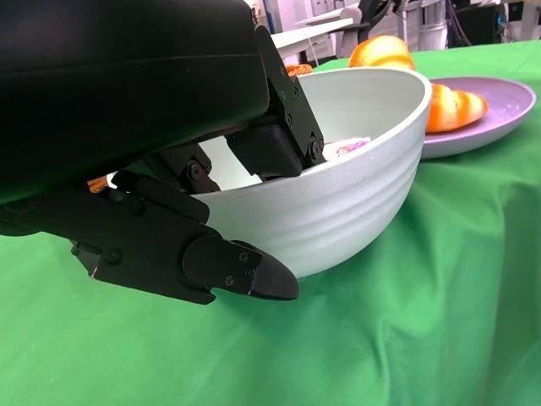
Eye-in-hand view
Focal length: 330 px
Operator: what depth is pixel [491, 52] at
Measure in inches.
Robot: Somewhere near 21.2 inches.
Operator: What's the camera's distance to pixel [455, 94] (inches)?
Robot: It's about 12.7 inches away.
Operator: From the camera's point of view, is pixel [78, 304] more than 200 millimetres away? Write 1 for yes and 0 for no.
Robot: 1
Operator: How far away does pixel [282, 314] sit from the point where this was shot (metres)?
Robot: The depth is 0.197 metres.
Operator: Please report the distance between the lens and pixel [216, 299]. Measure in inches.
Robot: I'd estimate 8.7 inches.
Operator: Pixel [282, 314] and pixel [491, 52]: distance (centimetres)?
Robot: 58.2 centimetres
